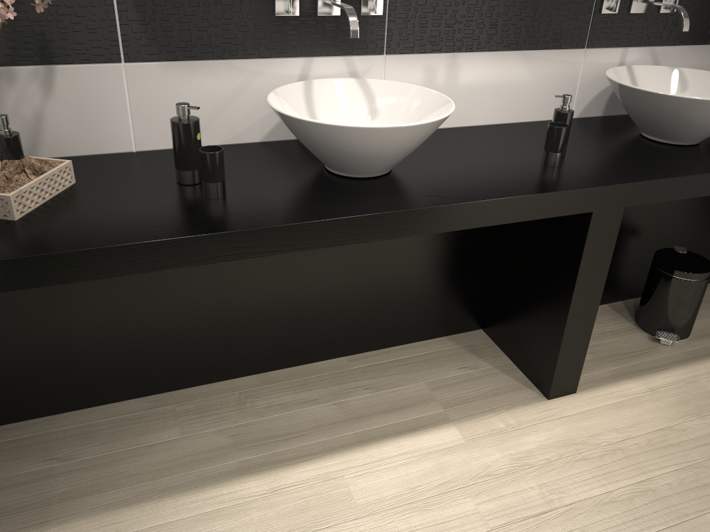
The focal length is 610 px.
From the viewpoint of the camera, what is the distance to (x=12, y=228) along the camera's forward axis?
147 centimetres

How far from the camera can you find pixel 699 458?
2.03m

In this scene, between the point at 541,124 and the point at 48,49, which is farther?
the point at 541,124

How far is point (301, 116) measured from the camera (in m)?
1.94

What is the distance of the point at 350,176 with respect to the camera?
1.85 meters

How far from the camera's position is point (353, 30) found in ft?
5.88

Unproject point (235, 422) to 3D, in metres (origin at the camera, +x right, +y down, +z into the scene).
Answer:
(-0.41, 0.60, 2.10)

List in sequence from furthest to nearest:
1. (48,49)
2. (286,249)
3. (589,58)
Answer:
(589,58) > (48,49) > (286,249)

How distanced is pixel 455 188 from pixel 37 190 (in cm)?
114

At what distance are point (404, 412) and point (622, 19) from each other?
174cm

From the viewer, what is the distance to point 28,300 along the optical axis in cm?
189

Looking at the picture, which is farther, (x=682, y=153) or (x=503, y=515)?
(x=682, y=153)

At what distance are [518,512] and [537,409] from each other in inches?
18.7

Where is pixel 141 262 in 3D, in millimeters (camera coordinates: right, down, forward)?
(-505, 39, 1452)

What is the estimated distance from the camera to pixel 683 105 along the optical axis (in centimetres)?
206

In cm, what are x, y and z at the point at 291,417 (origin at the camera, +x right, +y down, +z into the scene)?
(-22, 60, 213)

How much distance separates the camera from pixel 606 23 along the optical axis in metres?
2.39

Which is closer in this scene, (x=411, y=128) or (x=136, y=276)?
(x=411, y=128)

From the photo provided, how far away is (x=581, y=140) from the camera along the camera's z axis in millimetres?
2278

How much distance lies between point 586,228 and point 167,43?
142 centimetres

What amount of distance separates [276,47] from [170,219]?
761 mm

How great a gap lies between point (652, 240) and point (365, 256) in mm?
1406

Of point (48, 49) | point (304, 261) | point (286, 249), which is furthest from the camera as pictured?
point (304, 261)
